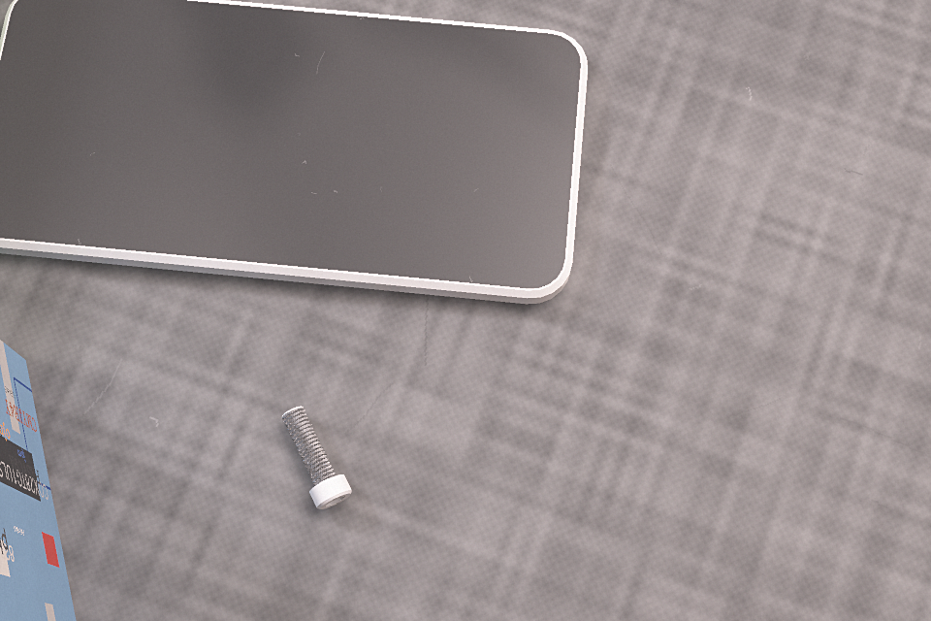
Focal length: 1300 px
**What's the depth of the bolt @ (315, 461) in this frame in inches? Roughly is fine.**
12

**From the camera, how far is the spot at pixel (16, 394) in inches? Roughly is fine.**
12

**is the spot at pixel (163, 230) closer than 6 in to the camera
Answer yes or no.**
no

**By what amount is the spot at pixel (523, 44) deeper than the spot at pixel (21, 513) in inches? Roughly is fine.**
2

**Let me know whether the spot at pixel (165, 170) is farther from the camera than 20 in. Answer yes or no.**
no

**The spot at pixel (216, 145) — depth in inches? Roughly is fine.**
13

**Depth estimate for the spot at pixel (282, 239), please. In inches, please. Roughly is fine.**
13

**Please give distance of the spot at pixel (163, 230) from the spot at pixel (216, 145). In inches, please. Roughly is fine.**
1

